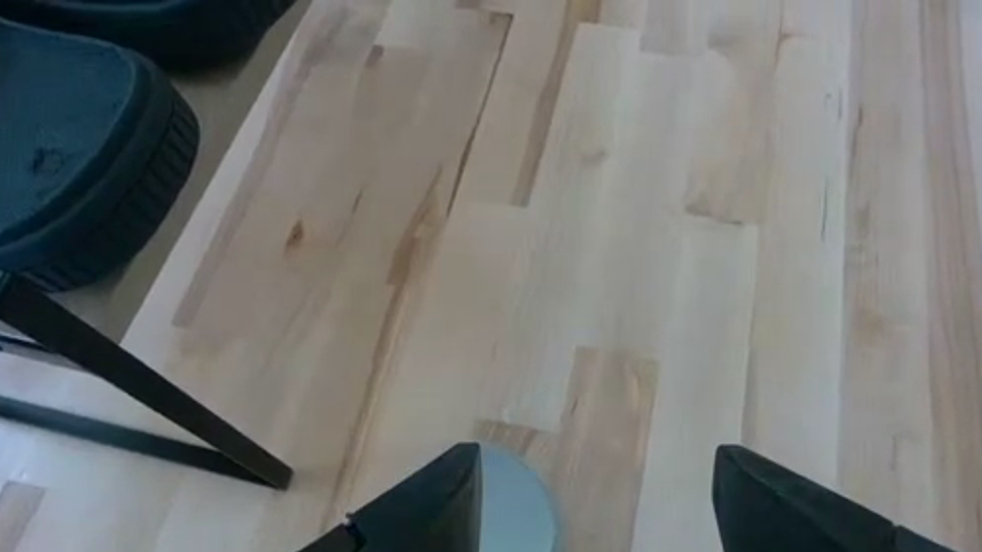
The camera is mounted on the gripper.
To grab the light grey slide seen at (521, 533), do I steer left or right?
Left.
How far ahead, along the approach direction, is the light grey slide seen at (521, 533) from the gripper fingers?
13.0 cm.
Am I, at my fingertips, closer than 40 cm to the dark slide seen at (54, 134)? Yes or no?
Yes.
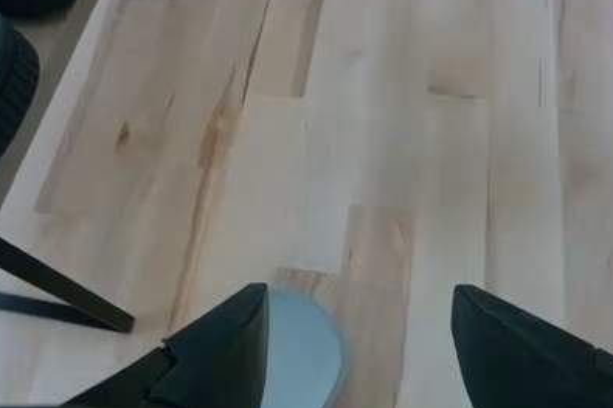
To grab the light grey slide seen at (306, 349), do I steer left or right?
Left.
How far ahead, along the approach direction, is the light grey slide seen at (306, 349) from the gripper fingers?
13.3 cm.
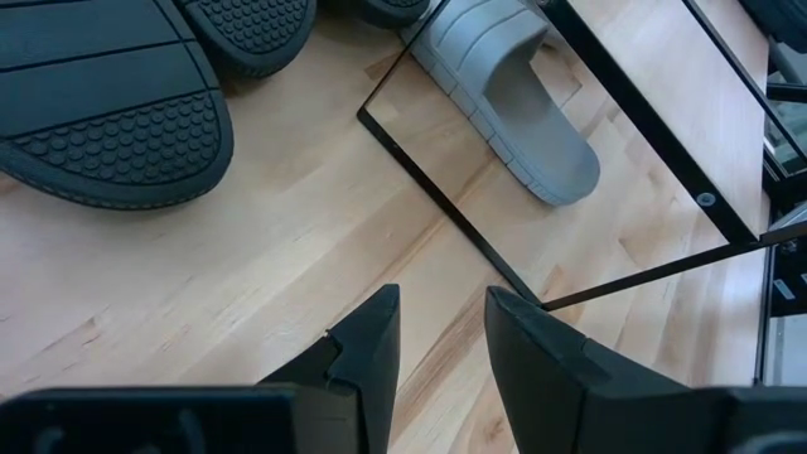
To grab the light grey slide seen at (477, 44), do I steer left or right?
Right.
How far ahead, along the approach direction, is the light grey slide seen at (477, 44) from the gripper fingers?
24.2 cm.
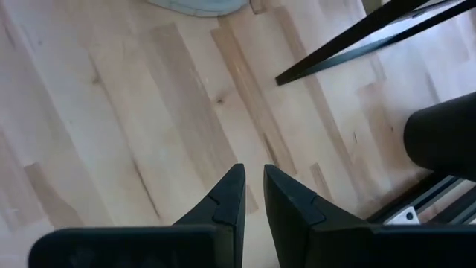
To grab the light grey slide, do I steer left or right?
Left.
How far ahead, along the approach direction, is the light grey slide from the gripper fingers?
18.8 cm.
